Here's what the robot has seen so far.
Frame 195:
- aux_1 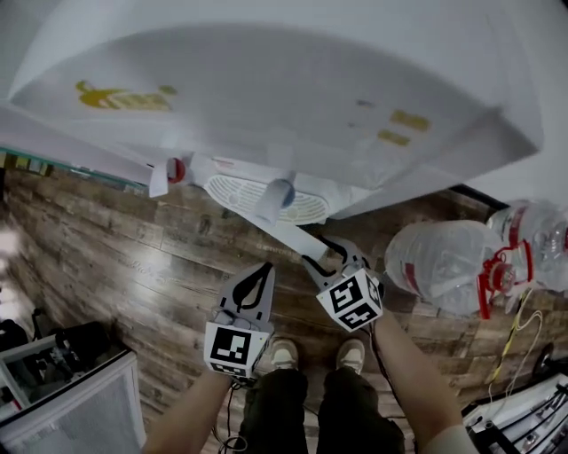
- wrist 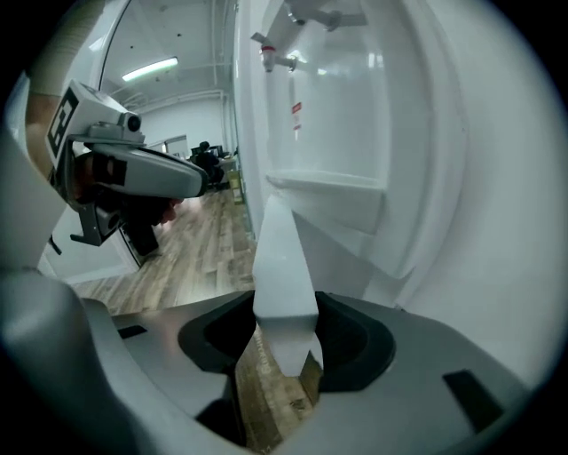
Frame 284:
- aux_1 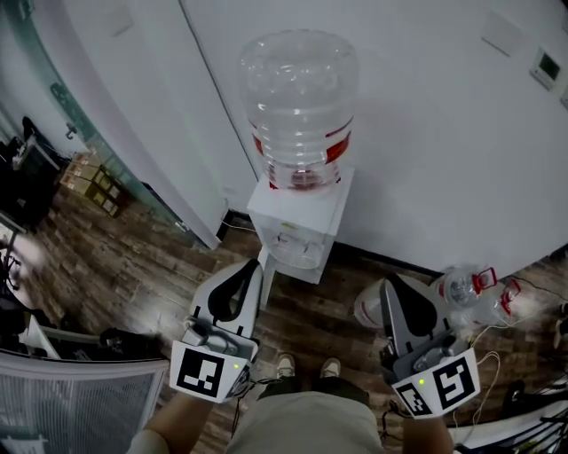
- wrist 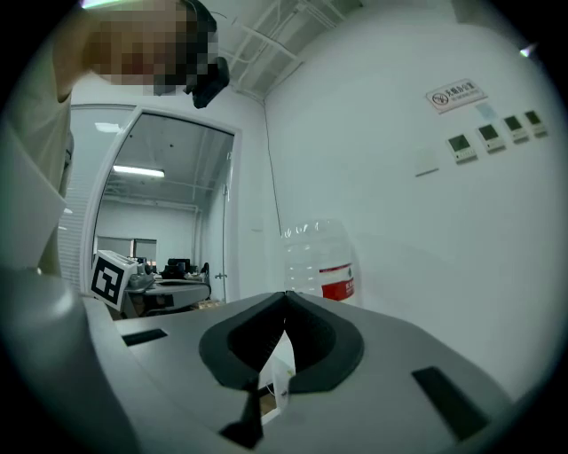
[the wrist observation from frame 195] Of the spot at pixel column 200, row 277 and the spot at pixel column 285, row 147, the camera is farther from the spot at pixel column 200, row 277.
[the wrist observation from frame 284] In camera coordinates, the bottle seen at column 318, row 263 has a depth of 369 mm.
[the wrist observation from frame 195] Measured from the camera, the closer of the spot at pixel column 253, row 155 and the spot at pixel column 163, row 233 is the spot at pixel column 253, row 155.
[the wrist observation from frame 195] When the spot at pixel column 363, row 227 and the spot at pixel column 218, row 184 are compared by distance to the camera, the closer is the spot at pixel column 363, row 227.
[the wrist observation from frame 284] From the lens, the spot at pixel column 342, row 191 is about 567 mm away.
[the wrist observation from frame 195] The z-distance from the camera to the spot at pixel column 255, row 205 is 776 mm.
